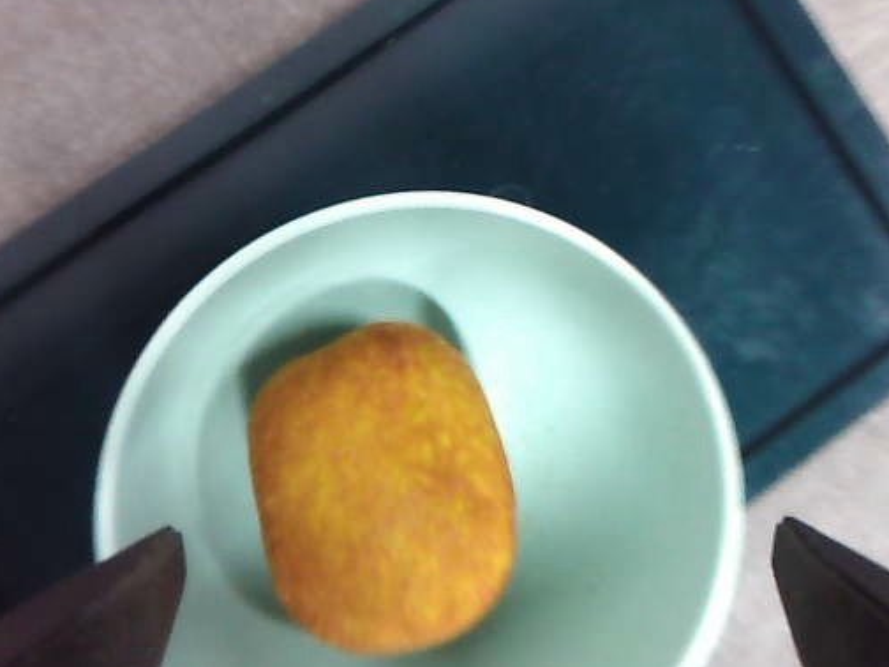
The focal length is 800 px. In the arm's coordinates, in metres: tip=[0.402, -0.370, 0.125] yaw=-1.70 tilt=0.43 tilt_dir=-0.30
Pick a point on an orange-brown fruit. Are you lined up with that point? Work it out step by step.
Orange-brown fruit: pixel (383, 484)
Spot straight below the gripper: (471, 507)
Gap right in the image: about -0.018 m
Gap up in the image: about 0.006 m
Image right, in the arm's axes = (cos(yaw), sin(yaw)) = (cos(-1.70), sin(-1.70)) = (-0.129, -0.992)
Image up, in the arm's axes = (-sin(yaw), cos(yaw)) = (0.992, -0.129)
Move = gap right * image right + gap up * image up = -0.018 * (-0.129, -0.992) + 0.006 * (0.992, -0.129) = (0.008, 0.017) m
Goal = tip + move = (0.402, -0.370) + (0.008, 0.017) = (0.410, -0.353) m
Length of the move = sqrt(0.008^2 + 0.017^2) = 0.019 m
Lined up (within 0.02 m)? 0.019 < 0.02, so yes
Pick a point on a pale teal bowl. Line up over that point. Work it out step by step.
Pale teal bowl: pixel (611, 334)
Spot straight below the gripper: (471, 507)
Gap right in the image: about 0.031 m
Gap up in the image: about 0.037 m
Image right, in the arm's axes = (cos(yaw), sin(yaw)) = (cos(-1.70), sin(-1.70)) = (-0.129, -0.992)
Image up, in the arm's axes = (-sin(yaw), cos(yaw)) = (0.992, -0.129)
Move = gap right * image right + gap up * image up = 0.031 * (-0.129, -0.992) + 0.037 * (0.992, -0.129) = (0.033, -0.036) m
Goal = tip + move = (0.402, -0.370) + (0.033, -0.036) = (0.435, -0.406) m
Length of the move = sqrt(0.033^2 + (-0.036)^2) = 0.049 m
Lined up before moving (within 0.02 m)? 0.049 >= 0.02, so no
